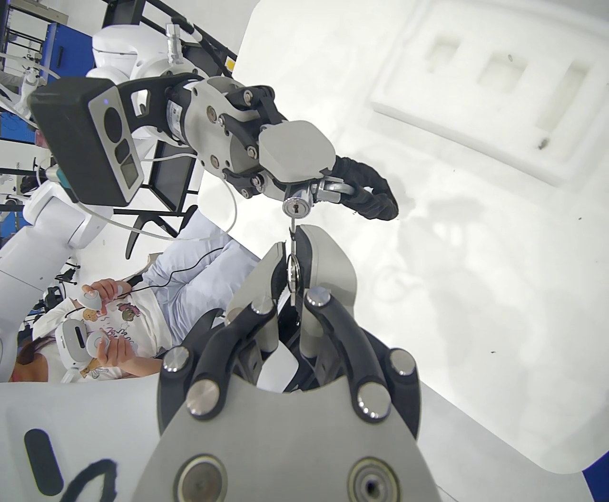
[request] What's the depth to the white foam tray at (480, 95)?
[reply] The white foam tray at (480, 95) sits about 0.309 m away.
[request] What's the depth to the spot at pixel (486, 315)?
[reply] The spot at pixel (486, 315) sits about 0.341 m away.
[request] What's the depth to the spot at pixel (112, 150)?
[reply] The spot at pixel (112, 150) sits about 0.125 m away.
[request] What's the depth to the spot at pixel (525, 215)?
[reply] The spot at pixel (525, 215) sits about 0.311 m away.
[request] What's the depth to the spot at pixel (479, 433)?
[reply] The spot at pixel (479, 433) sits about 0.822 m away.
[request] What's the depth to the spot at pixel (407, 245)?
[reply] The spot at pixel (407, 245) sits about 0.403 m away.
